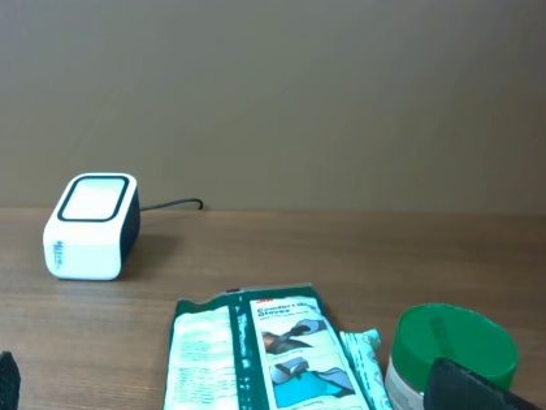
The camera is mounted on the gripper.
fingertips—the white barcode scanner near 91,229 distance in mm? roughly 392 mm
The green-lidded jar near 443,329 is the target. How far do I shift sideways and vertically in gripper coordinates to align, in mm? right by 135 mm, down by 96 mm
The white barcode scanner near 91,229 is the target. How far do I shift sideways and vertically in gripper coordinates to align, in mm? left by 145 mm, down by 126 mm
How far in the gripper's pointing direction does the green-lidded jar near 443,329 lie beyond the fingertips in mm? roughly 136 mm
